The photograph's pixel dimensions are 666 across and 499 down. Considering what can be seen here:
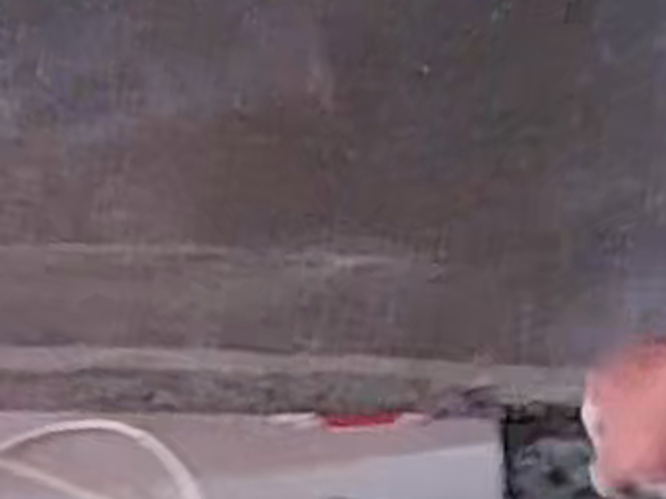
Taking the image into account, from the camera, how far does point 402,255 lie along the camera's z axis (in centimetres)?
130.2

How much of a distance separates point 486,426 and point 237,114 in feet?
1.925

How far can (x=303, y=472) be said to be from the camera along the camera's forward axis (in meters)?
1.537

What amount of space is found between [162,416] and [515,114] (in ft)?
1.981

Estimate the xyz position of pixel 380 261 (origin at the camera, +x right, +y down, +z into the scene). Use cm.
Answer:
(4.2, 1.1, 131.2)

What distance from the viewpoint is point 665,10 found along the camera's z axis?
99.8 cm

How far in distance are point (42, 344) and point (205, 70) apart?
0.486 m

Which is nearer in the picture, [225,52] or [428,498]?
[225,52]

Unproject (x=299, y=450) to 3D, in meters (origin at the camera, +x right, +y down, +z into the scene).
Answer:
(-0.036, 0.212, 1.550)

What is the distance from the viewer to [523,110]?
3.639 ft

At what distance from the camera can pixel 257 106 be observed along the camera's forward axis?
110.0 centimetres

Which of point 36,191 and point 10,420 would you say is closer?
point 36,191

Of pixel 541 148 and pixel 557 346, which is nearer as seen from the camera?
pixel 541 148

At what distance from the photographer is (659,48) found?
40.82 inches

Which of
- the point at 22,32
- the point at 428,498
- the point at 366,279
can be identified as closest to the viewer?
the point at 22,32

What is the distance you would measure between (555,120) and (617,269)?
0.800ft

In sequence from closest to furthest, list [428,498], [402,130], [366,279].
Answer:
[402,130] < [366,279] < [428,498]

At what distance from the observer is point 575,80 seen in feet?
3.507

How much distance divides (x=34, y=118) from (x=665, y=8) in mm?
468

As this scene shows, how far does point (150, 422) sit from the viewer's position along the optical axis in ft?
5.069

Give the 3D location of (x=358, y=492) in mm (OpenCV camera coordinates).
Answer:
(27, 253, 1532)

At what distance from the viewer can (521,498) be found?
1536mm

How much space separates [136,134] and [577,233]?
0.390 m
